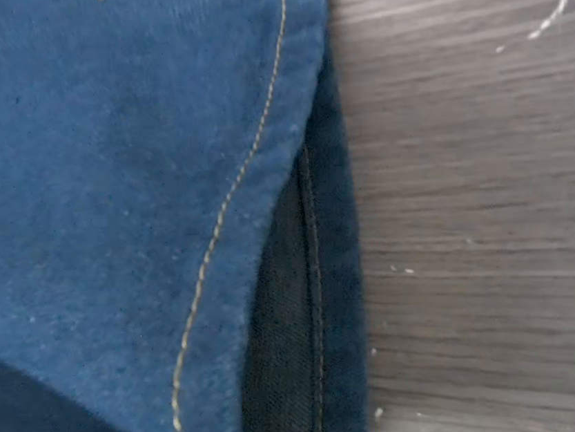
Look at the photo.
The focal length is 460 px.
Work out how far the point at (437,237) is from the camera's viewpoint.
About 13.6 centimeters
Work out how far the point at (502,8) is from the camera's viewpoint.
About 13.4 centimeters
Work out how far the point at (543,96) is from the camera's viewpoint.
About 12.9 centimeters
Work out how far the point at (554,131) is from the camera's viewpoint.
About 12.7 centimeters
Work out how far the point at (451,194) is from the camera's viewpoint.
About 13.6 centimeters
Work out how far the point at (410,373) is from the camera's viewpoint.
About 13.6 centimeters
